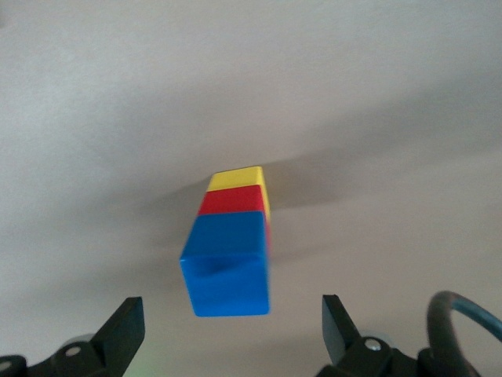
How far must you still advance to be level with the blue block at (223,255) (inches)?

0.5 inches

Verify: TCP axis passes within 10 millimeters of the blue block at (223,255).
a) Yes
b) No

b

